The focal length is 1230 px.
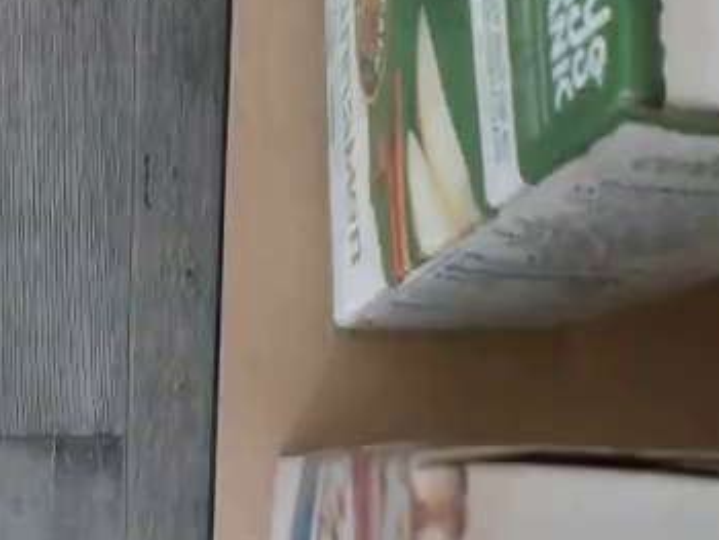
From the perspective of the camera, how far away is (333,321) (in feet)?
1.065

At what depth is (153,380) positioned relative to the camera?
1.297 ft

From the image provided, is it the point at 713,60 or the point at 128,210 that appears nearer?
the point at 713,60

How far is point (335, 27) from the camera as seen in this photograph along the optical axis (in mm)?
306

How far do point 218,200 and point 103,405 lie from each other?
0.254 ft

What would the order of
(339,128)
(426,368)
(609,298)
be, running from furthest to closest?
(426,368) → (339,128) → (609,298)

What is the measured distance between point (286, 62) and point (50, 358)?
129 mm

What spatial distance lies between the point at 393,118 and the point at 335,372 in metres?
0.105

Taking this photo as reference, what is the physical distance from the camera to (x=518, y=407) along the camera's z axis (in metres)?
0.324

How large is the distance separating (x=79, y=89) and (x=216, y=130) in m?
0.048

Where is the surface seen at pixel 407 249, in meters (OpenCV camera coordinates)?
(0.009, -0.004, 0.228)

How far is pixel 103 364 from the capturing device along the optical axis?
1.294ft

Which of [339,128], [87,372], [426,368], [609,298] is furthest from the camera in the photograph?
[87,372]

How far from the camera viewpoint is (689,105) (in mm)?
130

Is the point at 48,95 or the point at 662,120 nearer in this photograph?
the point at 662,120

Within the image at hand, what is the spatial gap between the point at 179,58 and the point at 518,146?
273 mm

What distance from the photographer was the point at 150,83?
41.3cm

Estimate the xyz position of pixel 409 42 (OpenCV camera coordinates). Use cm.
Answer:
(0.9, -4.0, 21.9)

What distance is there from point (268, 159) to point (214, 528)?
0.099 meters

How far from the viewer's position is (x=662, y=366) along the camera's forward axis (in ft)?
1.081

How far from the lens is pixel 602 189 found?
15.9 cm

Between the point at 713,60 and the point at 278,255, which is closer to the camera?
the point at 713,60

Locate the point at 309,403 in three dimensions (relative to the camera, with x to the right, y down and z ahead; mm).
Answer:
(-13, 35, 321)
